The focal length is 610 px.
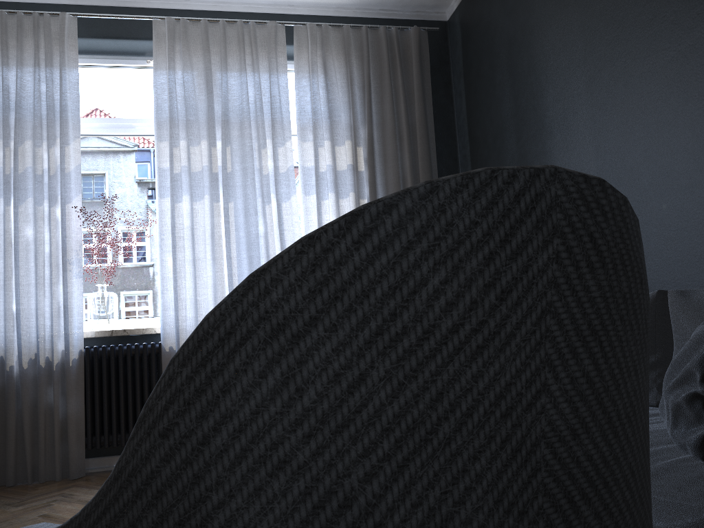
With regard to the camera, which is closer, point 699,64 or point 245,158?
point 699,64

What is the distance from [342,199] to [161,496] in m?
3.61

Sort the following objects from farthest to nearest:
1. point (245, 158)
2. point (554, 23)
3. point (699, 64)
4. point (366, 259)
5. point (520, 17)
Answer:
point (245, 158)
point (520, 17)
point (554, 23)
point (699, 64)
point (366, 259)

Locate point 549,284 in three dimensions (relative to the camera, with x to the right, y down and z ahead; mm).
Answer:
(124, 7, 381)

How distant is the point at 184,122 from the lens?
382 cm

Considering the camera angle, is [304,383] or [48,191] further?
[48,191]

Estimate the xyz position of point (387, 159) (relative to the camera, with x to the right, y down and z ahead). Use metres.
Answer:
(0.24, -0.76, 4.05)

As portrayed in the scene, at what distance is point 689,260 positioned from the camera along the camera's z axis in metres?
2.25

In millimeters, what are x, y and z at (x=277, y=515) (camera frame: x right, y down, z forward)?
(-44, 143, 360)

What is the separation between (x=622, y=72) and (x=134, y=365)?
3.08 meters

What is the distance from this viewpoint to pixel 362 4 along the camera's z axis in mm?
4262

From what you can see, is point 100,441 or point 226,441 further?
point 100,441

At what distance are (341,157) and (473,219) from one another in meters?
3.68

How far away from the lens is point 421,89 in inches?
162

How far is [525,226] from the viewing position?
370mm

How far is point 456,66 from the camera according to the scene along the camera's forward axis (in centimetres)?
434

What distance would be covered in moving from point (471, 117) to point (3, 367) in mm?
3273

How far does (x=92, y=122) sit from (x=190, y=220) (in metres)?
1.04

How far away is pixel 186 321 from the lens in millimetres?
3684

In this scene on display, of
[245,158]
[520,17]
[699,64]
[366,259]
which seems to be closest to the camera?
[366,259]

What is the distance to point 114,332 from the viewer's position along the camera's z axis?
3.72 m

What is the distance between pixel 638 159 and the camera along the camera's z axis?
250 centimetres

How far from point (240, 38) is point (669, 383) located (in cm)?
336
